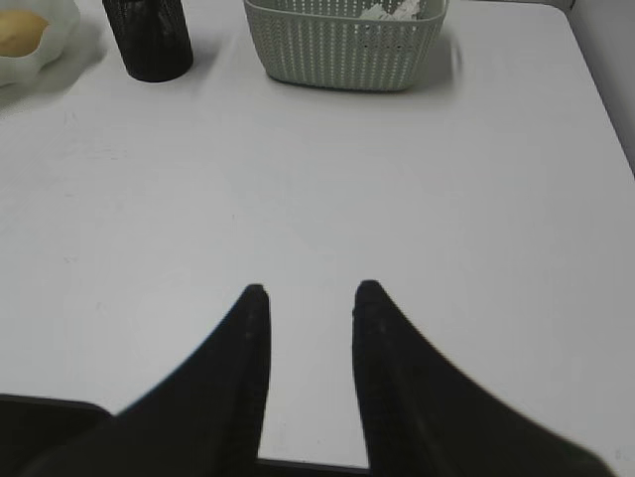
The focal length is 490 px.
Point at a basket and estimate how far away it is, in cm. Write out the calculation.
Pixel: (312, 42)
Endpoints: (255, 45), (432, 45)
Size in the image = 432 − 255 = 177 px
Actual size ≈ 17.9 cm
Distance = focal length × actual size ÷ size in the image = 490 × 17.9 ÷ 177 = 49.6 cm
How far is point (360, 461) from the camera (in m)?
0.31
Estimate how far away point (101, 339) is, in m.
0.36
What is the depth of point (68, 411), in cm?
32.4
